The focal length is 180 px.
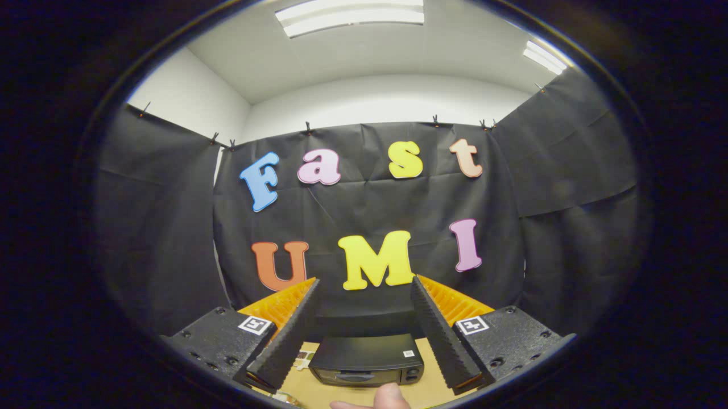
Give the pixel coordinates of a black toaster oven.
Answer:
(367, 359)

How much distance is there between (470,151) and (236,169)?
1.70m

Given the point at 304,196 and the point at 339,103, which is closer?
the point at 304,196

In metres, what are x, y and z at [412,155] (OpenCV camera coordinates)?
(0.279, -0.387, 1.132)

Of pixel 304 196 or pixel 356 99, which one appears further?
pixel 356 99

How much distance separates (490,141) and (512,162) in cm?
28.1

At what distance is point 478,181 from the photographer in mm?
1093

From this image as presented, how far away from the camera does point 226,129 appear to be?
1.62 m

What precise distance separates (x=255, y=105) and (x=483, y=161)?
310.4cm

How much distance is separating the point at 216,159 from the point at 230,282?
998mm

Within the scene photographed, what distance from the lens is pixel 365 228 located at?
0.97m

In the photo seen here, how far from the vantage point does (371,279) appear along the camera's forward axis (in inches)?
35.00

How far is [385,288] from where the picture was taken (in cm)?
88.1

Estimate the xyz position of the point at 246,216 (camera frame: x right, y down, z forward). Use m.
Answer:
(-0.741, 0.063, 0.925)

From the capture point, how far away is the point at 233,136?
5.786 ft

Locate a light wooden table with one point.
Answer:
[429, 383]

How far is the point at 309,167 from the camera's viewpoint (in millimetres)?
1042

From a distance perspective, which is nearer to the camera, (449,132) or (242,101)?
(449,132)

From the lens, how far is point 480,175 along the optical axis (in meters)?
1.11
